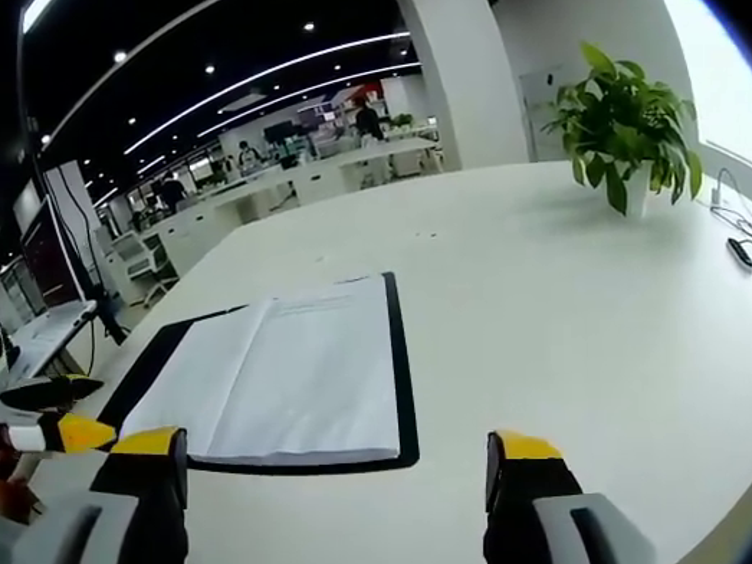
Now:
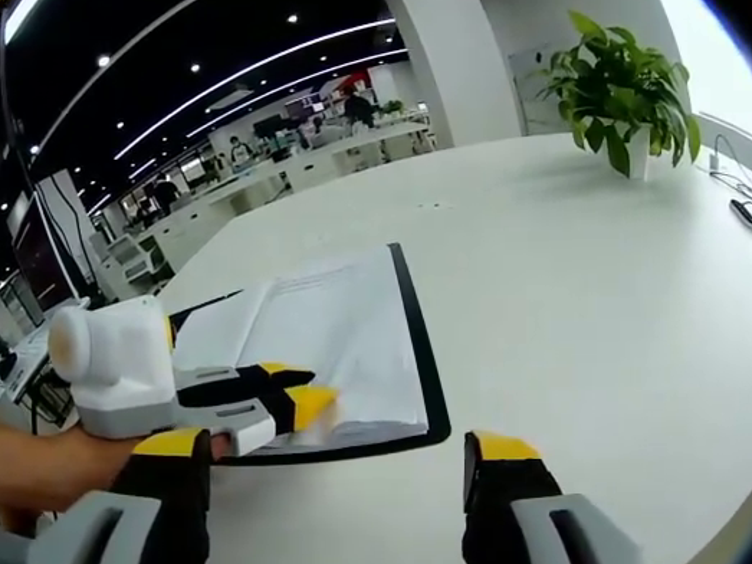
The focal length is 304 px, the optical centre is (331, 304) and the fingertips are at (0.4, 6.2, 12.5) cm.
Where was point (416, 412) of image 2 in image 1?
[390, 437]
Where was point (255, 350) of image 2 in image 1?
[252, 368]
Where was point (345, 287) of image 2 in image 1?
[340, 314]
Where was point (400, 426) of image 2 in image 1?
[375, 449]
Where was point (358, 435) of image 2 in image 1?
[337, 454]
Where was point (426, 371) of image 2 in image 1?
[403, 400]
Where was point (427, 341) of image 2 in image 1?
[408, 372]
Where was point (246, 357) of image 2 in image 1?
[244, 374]
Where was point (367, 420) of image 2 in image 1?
[346, 442]
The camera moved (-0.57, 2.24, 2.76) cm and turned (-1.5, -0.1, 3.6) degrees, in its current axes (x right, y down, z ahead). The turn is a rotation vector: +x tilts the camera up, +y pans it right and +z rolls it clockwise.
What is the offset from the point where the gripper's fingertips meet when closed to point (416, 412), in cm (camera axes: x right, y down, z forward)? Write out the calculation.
In image 1: (390, 437)
Lens distortion: small
Corrected for the turn = (390, 437) rotated by (1.5, 0.1, -3.6) degrees = (398, 424)
Parallax in x = 398 - 416 = -18 px
Pixels from centre = 398 - 331 = 67 px
Depth = (focal length · move right - pixels from centre · move ahead) / parallax = (304 · (-0.57) - 67 · 2.76) / (-18) = (-173.28 - 184.92) / (-18) = -358.2 / (-18) = 19.9 cm
Right of the camera ≈ 6.0 cm
Down from the camera ≈ 7.6 cm
Offset = (right, down, depth) - fingertips = (6.0, 7.6, 19.9) - (0.4, 6.2, 12.5) = (5.6, 1.4, 7.4) cm
Between the fingers? no
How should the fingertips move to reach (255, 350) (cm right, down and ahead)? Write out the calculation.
In image 1: (252, 368)
Lens distortion: too large to triangulate
Estimated depth ≈ 33.1 cm
Right of the camera ≈ -8.5 cm
Down from the camera ≈ 5.1 cm
Offset = (right, down, depth) - fingertips = (-8.5, 5.1, 33.1) - (0.4, 6.2, 12.5) = (-8.9, -1.1, 20.6) cm
Between the fingers? no
